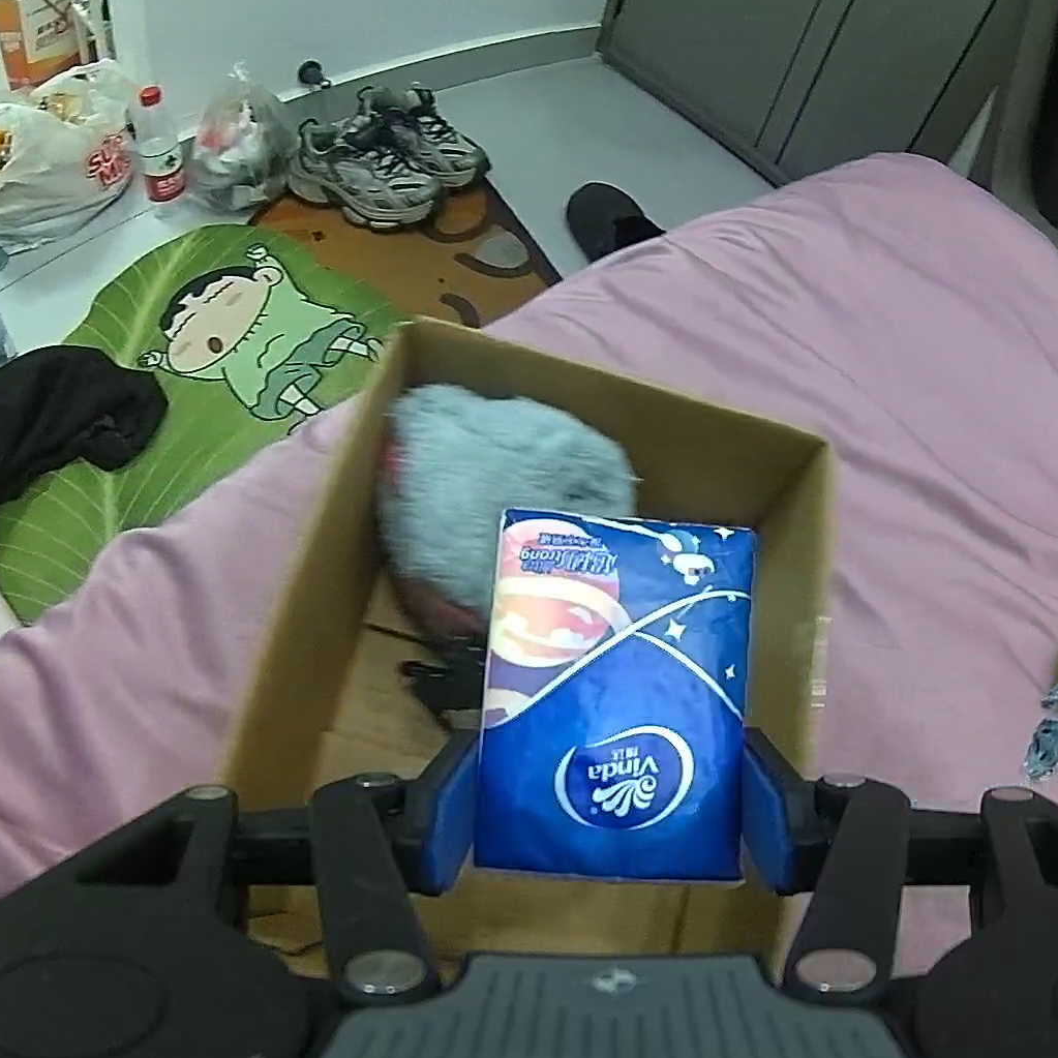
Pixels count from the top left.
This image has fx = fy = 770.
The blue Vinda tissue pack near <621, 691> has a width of 4.6 cm.
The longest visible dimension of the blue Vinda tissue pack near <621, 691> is 6.5 cm.
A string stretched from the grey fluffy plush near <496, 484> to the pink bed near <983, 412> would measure 30.5 cm.
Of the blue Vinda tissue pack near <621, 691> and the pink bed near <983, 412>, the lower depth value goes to the blue Vinda tissue pack.
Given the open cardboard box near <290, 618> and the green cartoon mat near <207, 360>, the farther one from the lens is the green cartoon mat.
